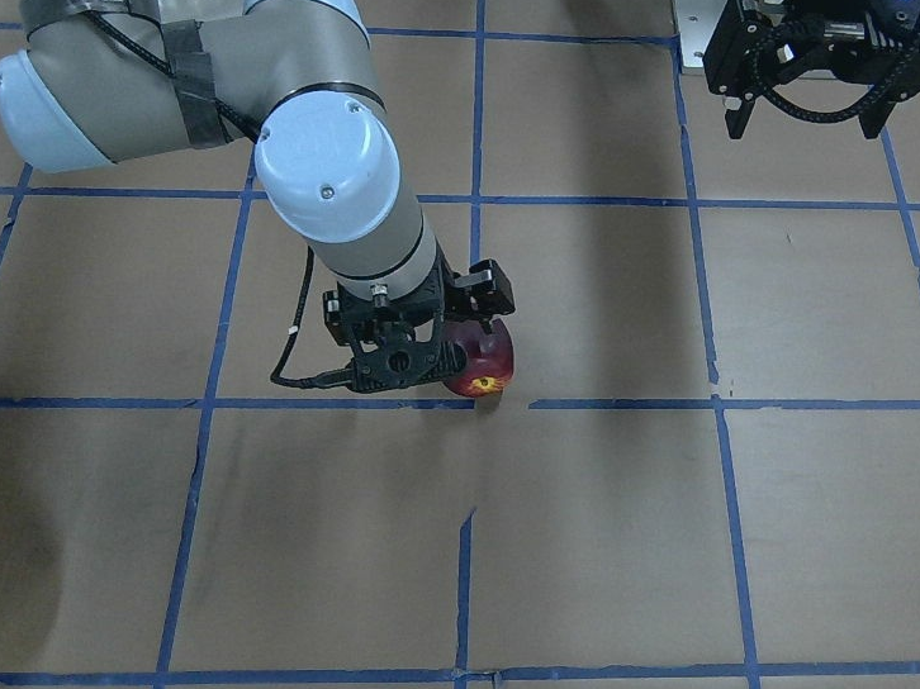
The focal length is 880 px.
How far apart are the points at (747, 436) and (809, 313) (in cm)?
15.8
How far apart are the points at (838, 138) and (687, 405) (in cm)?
39.6
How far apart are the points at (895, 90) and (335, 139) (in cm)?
34.0
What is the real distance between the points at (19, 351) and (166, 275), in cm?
15.2
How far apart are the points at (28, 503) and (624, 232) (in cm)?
62.5
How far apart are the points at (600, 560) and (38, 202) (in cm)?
69.5
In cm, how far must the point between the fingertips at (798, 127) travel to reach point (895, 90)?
6.5
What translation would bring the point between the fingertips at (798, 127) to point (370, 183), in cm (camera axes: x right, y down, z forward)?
-26.8, 4.7, -9.2
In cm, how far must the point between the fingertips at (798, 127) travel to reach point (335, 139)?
30.3
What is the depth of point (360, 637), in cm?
74.4
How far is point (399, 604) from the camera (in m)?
0.760
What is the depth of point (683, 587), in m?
0.776
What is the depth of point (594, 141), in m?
1.025
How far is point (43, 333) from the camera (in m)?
0.869
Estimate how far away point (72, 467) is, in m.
0.803
